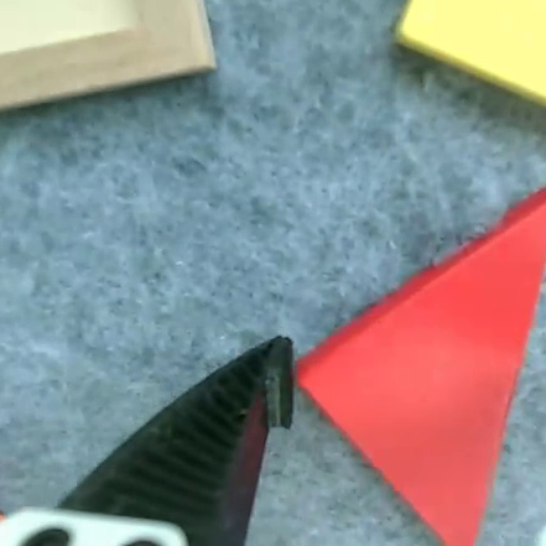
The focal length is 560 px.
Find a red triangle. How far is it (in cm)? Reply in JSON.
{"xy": [415, 379], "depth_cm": 12.0}
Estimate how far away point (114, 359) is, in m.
0.13
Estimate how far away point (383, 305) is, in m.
0.12
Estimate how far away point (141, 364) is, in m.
0.13
